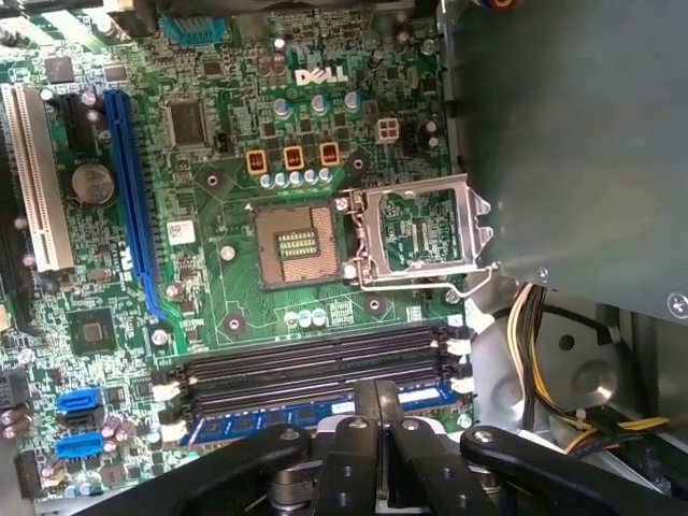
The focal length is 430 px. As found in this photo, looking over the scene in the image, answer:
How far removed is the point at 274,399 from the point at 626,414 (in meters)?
0.21

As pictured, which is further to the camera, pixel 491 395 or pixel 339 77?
pixel 491 395

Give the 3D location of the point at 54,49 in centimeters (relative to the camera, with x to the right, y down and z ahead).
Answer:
(-14.1, -10.3, 20.4)

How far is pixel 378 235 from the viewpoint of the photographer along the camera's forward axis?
0.22 meters

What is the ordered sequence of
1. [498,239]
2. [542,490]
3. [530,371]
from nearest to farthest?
[542,490]
[498,239]
[530,371]

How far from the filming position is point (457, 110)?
0.23 m

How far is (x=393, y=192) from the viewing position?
0.739ft

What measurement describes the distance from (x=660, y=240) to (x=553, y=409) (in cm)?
15.7

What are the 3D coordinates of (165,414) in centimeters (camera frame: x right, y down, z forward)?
(-8.9, 7.5, 20.8)

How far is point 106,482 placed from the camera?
0.736 ft

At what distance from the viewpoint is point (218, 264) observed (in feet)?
0.72

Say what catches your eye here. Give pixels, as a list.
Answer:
- ram (313,415)

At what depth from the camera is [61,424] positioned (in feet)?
0.72

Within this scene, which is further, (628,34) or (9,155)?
(9,155)

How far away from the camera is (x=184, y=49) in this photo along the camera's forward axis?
0.21 metres

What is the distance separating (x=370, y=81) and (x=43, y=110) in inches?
6.34

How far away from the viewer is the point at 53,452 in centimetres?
22.1

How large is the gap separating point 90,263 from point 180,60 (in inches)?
4.41
